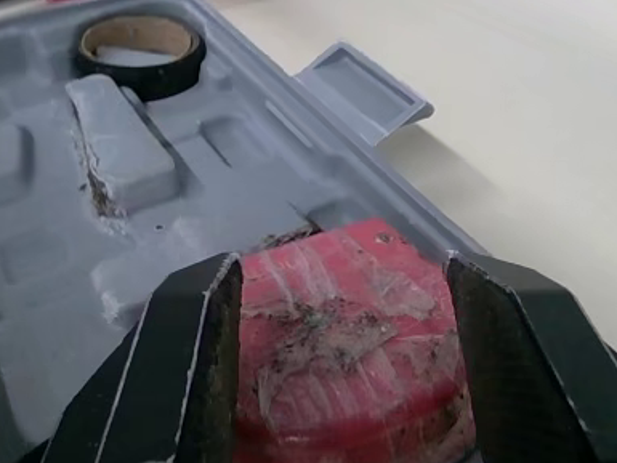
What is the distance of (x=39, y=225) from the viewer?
5.89 inches

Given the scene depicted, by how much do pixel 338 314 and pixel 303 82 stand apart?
8.7 centimetres

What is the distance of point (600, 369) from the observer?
67mm

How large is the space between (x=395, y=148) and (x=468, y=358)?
90mm

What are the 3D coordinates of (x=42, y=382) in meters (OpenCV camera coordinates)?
(-0.051, 0.029, 0.118)

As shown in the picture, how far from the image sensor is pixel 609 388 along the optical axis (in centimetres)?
6.5

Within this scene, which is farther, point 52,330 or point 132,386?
point 52,330

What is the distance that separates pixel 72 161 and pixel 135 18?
6.9 cm

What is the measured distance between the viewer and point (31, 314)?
0.130 metres

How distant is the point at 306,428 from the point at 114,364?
0.037 metres

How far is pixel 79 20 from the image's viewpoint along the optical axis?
207mm

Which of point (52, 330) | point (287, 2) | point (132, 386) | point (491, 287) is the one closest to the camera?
point (132, 386)

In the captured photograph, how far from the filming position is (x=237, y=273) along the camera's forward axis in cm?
10.4

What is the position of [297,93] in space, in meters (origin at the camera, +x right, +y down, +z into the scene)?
(-0.004, -0.038, 0.175)

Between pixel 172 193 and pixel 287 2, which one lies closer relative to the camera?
pixel 172 193

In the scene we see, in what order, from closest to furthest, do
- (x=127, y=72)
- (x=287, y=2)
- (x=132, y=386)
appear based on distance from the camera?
(x=132, y=386), (x=127, y=72), (x=287, y=2)

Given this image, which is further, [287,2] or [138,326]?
[287,2]

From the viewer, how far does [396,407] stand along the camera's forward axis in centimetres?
10.2

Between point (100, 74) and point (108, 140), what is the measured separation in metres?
0.032

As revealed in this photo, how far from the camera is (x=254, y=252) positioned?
0.137m

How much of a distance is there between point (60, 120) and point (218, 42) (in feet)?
0.179

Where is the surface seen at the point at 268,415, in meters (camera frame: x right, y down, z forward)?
(-0.007, 0.029, 0.100)

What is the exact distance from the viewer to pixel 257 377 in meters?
0.107
